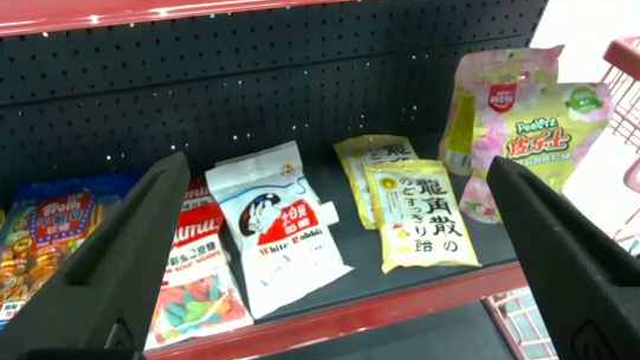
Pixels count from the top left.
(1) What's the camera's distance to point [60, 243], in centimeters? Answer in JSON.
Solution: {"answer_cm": 50.0}
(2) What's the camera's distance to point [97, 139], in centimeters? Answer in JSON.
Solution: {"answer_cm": 56.6}
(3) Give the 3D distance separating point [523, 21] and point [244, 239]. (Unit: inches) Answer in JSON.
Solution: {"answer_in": 22.1}
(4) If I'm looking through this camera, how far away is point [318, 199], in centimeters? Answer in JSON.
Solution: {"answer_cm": 55.3}
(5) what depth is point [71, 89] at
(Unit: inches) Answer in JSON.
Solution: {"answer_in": 20.1}
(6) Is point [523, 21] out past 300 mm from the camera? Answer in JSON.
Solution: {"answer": true}
